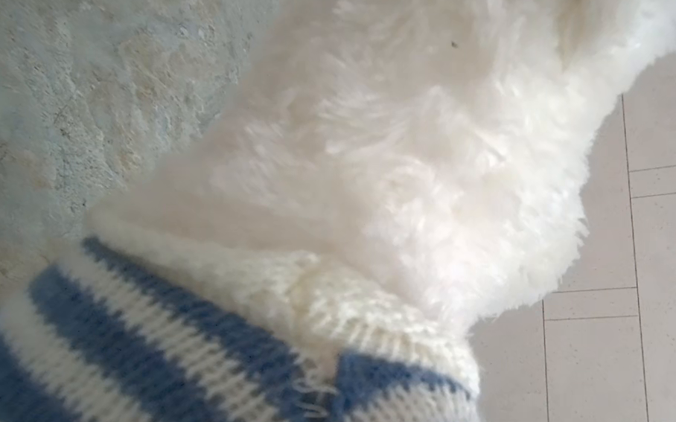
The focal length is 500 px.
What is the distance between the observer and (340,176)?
11.1cm

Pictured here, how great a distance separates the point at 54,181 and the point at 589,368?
0.620 metres

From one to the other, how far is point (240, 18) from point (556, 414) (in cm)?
57.8

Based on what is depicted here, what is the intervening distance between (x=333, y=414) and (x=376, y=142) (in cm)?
5.7

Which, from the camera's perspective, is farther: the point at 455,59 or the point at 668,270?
the point at 668,270

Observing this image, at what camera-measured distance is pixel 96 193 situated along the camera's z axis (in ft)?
1.005

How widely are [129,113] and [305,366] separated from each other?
0.923 feet

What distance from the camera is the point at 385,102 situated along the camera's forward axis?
0.116 m

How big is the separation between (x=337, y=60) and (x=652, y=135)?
70.1 centimetres

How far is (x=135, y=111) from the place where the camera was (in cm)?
33.5

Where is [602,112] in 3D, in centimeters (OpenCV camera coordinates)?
(6.3, -2.2, 11.2)

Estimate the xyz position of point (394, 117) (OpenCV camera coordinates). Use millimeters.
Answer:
(13, -19, 114)

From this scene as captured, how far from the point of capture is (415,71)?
114mm

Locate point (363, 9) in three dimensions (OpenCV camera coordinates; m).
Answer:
(0.007, -0.043, 0.122)

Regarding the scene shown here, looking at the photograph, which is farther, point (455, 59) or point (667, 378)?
point (667, 378)

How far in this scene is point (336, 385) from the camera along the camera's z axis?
0.081 metres

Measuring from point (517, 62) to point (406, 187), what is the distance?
0.035m

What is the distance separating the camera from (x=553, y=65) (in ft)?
0.343

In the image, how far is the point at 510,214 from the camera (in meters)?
0.109

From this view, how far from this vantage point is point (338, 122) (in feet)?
0.387
